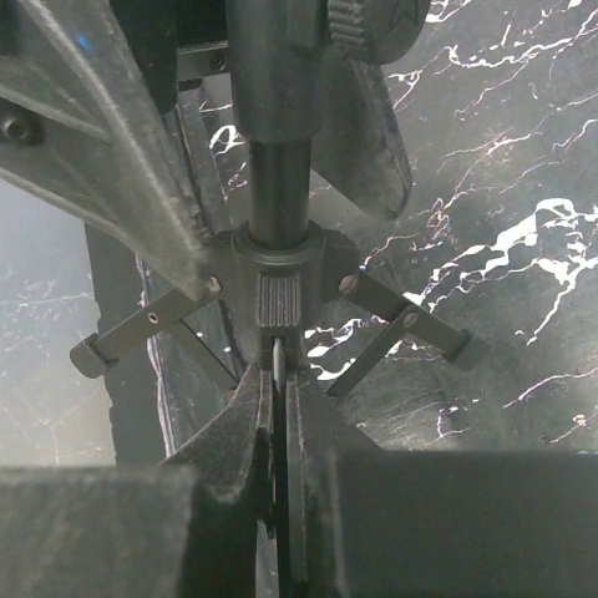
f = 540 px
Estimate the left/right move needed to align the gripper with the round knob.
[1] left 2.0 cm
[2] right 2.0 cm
[2]
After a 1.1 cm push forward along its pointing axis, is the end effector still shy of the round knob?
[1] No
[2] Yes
[2]
